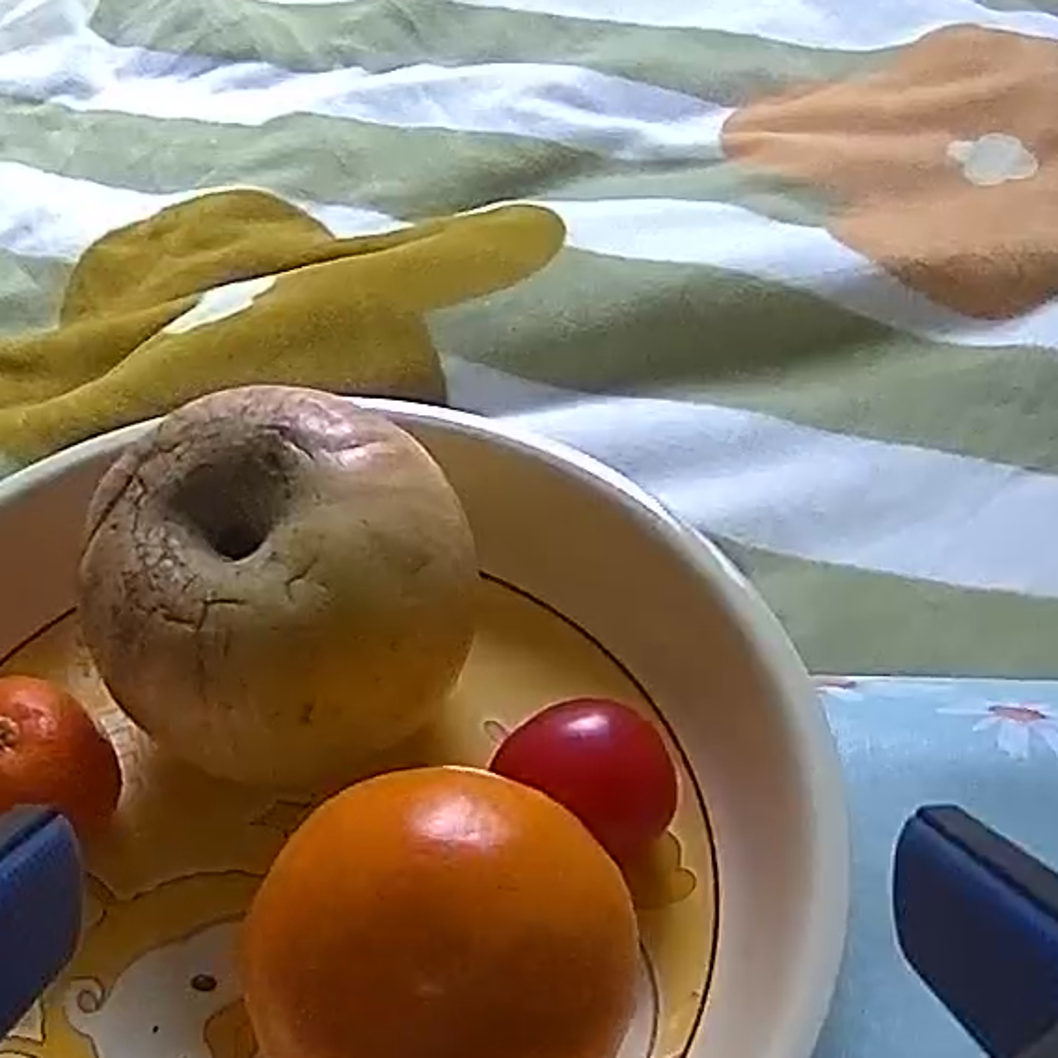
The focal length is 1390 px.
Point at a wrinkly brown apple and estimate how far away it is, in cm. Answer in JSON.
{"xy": [280, 578], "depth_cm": 22.2}
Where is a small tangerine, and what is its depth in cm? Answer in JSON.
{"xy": [19, 757], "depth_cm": 23.5}
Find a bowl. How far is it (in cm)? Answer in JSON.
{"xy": [757, 656], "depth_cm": 24.2}
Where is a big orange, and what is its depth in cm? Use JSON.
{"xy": [438, 954], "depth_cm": 18.7}
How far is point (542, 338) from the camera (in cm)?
59.2
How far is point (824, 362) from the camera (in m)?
0.596
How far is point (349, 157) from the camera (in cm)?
72.7
